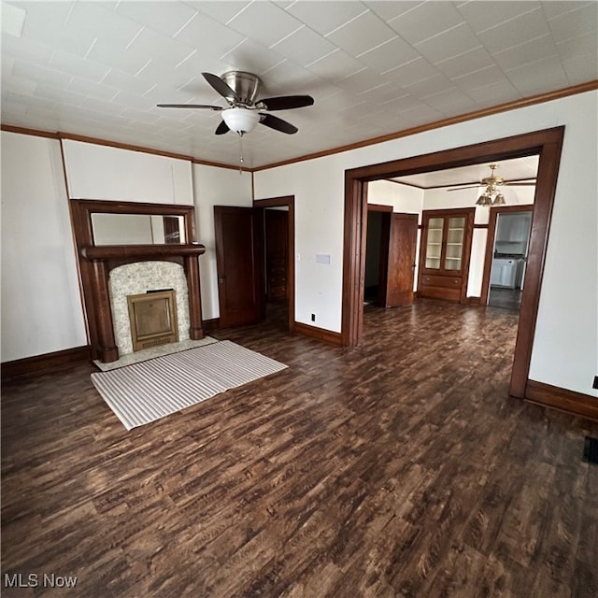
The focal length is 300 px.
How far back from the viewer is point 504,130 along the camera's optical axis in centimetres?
286

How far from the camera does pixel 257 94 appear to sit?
2459mm

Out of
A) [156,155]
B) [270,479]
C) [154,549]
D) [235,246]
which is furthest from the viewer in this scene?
[235,246]

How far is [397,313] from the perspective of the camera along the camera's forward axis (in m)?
6.40

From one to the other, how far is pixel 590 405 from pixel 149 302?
5176 millimetres

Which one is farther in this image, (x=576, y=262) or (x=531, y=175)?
(x=531, y=175)

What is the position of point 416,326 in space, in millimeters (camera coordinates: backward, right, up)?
(-5480, 2119, -498)

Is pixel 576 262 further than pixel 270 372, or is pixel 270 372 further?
pixel 270 372

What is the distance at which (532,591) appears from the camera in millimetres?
1388

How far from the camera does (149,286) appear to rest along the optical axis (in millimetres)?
4430

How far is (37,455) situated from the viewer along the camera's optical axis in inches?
90.5

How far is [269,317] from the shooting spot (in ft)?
20.4

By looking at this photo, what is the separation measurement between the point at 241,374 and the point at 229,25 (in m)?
3.11

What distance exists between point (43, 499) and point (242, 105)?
297 centimetres

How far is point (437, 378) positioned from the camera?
350 cm

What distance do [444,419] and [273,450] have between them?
5.13 feet

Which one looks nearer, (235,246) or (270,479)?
(270,479)

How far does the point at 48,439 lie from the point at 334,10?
361 centimetres

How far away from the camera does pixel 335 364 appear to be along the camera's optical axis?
3.90 metres

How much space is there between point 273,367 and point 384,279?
157 inches

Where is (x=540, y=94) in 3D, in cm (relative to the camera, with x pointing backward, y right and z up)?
(-260, 207, 175)

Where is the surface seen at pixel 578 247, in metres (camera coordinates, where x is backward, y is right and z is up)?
(-2.59, 2.39, 0.44)

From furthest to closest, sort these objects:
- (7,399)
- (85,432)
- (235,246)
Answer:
(235,246) > (7,399) > (85,432)
